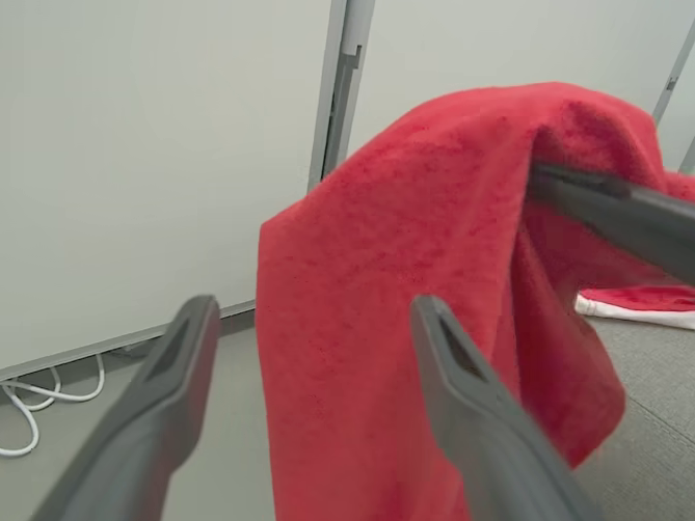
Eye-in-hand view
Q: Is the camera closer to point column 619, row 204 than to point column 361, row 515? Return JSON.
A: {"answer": true}
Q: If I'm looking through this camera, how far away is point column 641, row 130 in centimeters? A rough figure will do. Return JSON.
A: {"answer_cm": 13}
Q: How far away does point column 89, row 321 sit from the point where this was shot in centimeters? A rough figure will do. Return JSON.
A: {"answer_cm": 71}
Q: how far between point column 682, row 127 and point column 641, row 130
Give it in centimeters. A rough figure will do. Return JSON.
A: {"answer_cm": 154}
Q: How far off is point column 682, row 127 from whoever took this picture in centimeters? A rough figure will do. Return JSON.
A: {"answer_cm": 138}
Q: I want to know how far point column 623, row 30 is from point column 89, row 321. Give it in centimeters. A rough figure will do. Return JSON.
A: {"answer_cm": 122}
